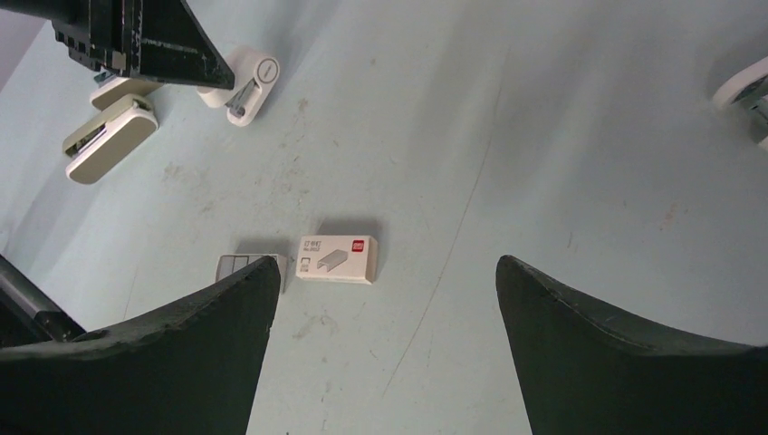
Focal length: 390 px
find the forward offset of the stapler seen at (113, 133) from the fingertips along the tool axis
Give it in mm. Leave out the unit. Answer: 222
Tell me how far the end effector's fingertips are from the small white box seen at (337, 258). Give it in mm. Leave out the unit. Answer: 123
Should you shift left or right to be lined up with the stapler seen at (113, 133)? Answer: left
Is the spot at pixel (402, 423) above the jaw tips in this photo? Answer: no
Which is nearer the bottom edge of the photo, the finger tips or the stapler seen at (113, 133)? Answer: the finger tips
